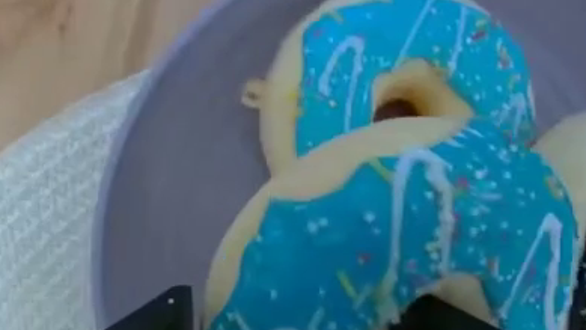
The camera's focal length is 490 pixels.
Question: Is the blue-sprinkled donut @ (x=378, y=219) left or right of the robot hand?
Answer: Right

